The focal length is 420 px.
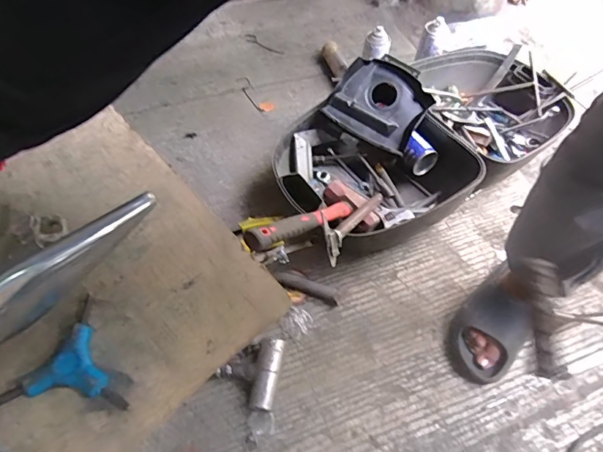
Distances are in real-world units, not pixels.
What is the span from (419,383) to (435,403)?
40mm

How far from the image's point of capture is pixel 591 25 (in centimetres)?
162.6

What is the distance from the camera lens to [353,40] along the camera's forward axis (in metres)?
1.35

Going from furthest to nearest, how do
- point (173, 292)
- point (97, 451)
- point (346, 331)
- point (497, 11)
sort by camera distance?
point (497, 11) → point (346, 331) → point (173, 292) → point (97, 451)

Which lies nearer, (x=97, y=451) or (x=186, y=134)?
(x=97, y=451)

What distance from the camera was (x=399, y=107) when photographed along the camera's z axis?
92.2cm

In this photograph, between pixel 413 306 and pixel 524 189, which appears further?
pixel 524 189

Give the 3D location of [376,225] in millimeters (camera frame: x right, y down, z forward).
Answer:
(154, -1, 866)

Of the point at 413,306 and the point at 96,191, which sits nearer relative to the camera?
the point at 96,191

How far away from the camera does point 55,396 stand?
0.32m

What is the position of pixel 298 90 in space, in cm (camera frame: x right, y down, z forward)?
(-0.9, -38.1, 118.4)

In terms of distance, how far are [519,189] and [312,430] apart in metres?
0.74

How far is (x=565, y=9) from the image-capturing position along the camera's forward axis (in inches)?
62.61

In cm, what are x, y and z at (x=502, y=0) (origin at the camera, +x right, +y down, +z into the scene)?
(67.4, -75.7, 141.0)

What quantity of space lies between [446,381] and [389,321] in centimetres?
14.4

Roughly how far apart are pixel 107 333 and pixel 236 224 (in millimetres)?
580

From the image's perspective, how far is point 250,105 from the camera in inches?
45.95

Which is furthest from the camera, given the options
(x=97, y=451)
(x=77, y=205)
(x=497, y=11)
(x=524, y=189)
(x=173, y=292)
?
(x=497, y=11)

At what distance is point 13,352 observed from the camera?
0.33 metres

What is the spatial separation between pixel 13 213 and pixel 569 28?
1954 millimetres

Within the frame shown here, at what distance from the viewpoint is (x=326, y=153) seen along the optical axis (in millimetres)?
1007

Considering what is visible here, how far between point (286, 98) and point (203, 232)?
84.5 cm

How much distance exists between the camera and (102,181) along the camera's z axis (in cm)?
43.4
